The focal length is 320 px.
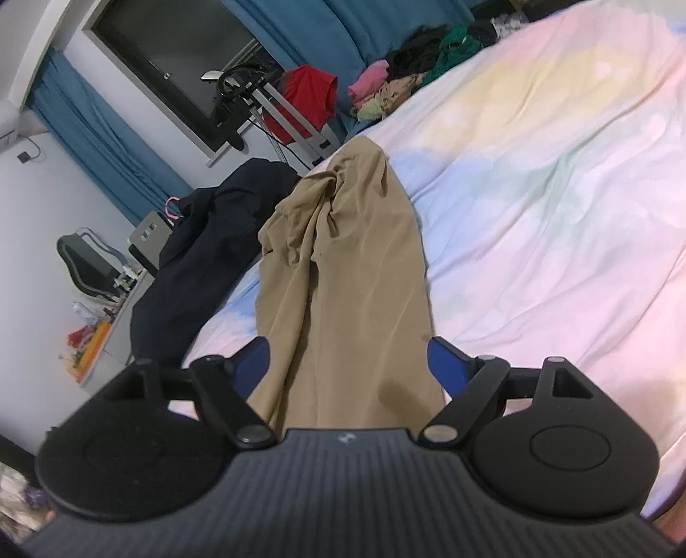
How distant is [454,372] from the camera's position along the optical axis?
0.342ft

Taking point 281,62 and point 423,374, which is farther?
point 281,62

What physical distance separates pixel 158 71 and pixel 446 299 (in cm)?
221.0

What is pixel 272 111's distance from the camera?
1.13 meters

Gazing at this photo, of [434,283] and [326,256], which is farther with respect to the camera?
[326,256]

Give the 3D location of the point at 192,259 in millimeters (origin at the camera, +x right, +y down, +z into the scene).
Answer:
(-309, -17, 582)

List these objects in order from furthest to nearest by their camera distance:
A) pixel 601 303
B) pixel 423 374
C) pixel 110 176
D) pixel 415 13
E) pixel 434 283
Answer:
1. pixel 110 176
2. pixel 415 13
3. pixel 434 283
4. pixel 423 374
5. pixel 601 303

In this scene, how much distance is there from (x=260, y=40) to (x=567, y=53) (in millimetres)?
1466

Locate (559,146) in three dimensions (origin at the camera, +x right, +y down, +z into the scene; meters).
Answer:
(0.253, -0.146, 0.300)

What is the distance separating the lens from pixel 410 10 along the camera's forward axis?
1.24 meters

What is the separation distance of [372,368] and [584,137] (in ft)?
1.16

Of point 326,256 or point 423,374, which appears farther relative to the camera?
point 326,256

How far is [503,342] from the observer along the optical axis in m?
0.22

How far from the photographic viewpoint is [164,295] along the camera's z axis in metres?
0.58

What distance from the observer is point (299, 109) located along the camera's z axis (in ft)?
4.24

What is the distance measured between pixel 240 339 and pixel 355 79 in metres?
1.44

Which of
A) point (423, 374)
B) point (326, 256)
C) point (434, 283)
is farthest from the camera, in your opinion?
point (326, 256)

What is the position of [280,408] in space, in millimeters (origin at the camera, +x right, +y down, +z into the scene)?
(-78, 162, 336)

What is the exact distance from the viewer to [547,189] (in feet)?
0.92

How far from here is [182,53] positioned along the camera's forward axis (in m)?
1.47

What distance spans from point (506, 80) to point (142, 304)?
0.84 meters

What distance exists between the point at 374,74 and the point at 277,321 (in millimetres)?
1396

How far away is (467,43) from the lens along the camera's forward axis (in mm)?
959
